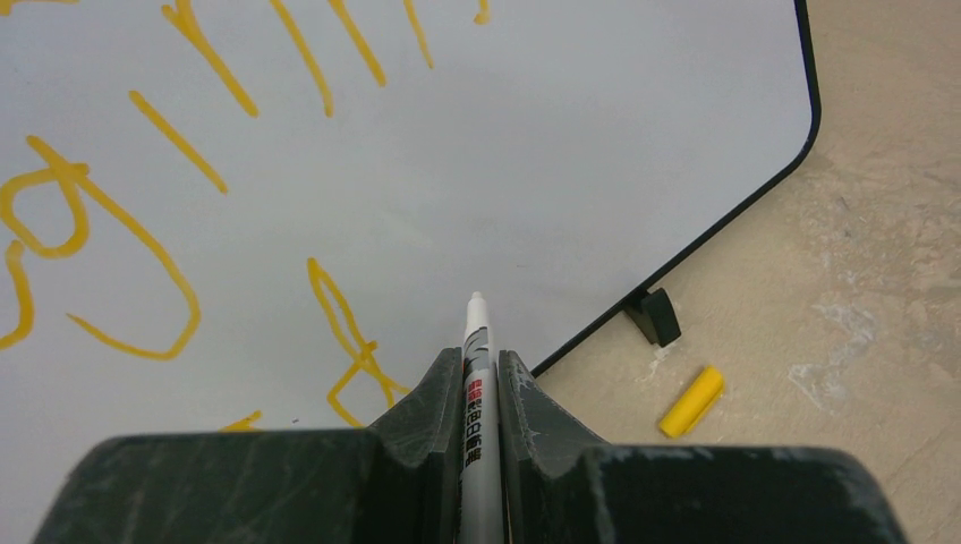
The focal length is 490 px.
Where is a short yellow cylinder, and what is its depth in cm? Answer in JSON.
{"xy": [705, 390], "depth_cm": 24.8}
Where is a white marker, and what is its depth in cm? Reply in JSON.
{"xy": [482, 373], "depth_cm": 11.5}
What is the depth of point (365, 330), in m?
0.207
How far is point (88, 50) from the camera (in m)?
0.137
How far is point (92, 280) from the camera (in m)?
0.163
